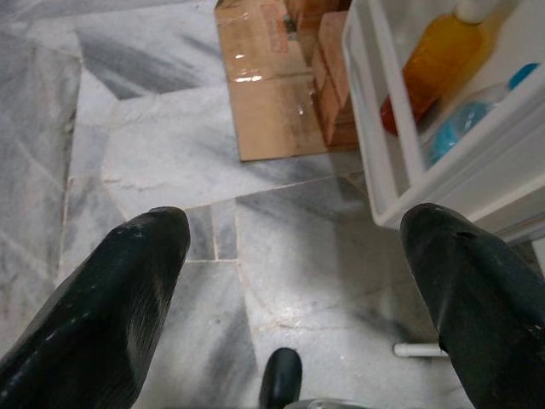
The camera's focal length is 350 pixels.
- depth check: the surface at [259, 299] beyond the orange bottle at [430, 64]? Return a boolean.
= True
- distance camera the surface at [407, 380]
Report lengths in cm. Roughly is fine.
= 64
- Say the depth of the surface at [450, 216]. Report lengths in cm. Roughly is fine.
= 8
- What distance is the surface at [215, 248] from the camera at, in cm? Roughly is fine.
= 72
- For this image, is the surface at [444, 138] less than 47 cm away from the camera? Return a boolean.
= True
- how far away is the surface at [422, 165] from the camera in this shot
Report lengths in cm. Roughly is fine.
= 34
